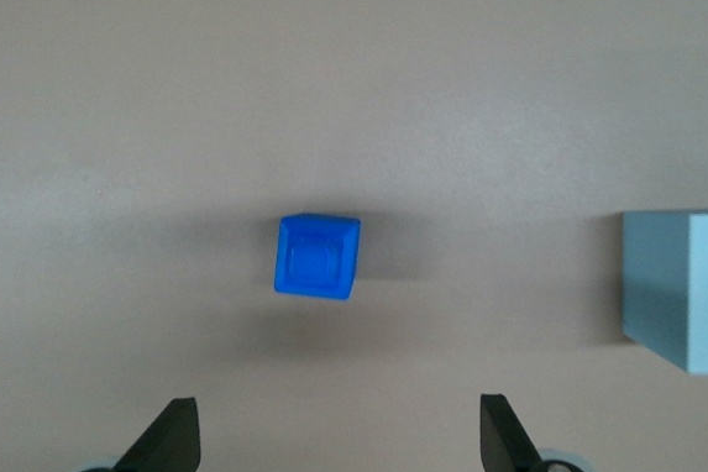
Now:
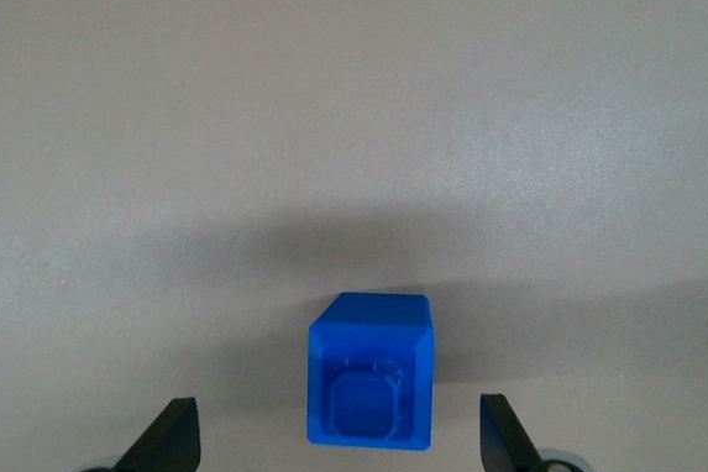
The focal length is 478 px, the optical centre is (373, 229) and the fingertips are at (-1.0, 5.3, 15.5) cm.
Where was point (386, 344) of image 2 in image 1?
[327, 231]
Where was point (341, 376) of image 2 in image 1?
[298, 245]
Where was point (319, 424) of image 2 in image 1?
[283, 278]
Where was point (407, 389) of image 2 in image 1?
[336, 259]
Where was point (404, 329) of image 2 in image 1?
[339, 225]
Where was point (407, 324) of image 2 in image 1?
[341, 223]
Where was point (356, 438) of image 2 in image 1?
[305, 288]
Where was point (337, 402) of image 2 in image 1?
[294, 262]
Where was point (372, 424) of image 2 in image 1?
[314, 277]
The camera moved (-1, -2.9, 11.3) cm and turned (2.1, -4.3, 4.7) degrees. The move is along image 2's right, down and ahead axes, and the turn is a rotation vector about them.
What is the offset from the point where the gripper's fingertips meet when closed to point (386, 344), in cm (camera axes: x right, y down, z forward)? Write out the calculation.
Same point in image 1: (327, 231)
Lens distortion: small
Corrected for the turn = (327, 231) rotated by (-2.1, 4.3, -4.7) degrees = (364, 251)
Parallax in y = 251 − 344 = -93 px
Pixels from centre = 251 − 229 = 22 px
Depth = (focal length × move down − pixels from centre × move ahead) / parallax = (478 × (-2.9) − 22 × 11.3) / (-93) = (-1386.2 − 248.6) / (-93) = -1634.8 / (-93) = 17.6 cm
Right of the camera = (x − centre x) × depth / focal length = (386 − 373) × 17.6 / 478 = 0.5 cm
Down from the camera = (y − centre y) × depth / focal length = (344 − 229) × 17.6 / 478 = 4.2 cm
From the fingertips = (right, down, depth) − fingertips = (0.5, 4.2, 17.6) − (-1.0, 5.3, 15.5) = (1.5, -1.1, 2.1) cm
Is that point where the fingertips would close? no
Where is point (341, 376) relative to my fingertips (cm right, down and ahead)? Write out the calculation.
Same point in image 1: (298, 245)
Lens distortion: small
Corrected for the turn = (298, 245) rotated by (-2.1, 4.3, -4.7) degrees = (337, 267)
Parallax in y = 267 − 376 = -109 px
Pixels from centre = 267 − 229 = 38 px
Depth = (focal length × move down − pixels from centre × move ahead) / parallax = (478 × (-2.9) − 38 × 11.3) / (-109) = (-1386.2 − 429.4) / (-109) = -1815.6 / (-109) = 16.7 cm
Right of the camera = (x − centre x) × depth / focal length = (341 − 373) × 16.7 / 478 = -1.1 cm
Down from the camera = (y − centre y) × depth / focal length = (376 − 229) × 16.7 / 478 = 5.1 cm
From the fingertips = (right, down, depth) − fingertips = (-1.1, 5.1, 16.7) − (-1.0, 5.3, 15.5) = (-0.1, -0.2, 1.2) cm
Is that point where the fingertips would close? maybe
